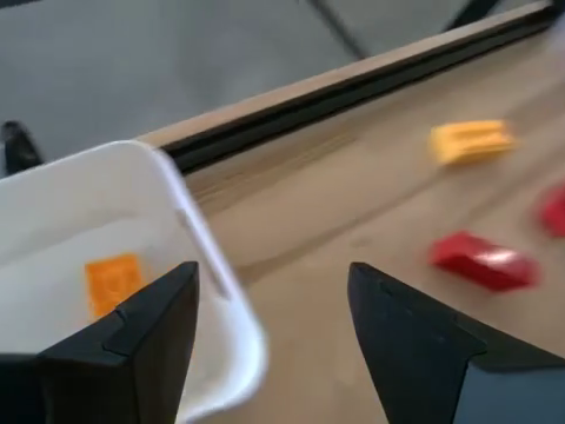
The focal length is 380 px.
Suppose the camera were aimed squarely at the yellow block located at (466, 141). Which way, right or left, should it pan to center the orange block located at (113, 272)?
left
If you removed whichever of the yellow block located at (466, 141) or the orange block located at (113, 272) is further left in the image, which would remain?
the yellow block
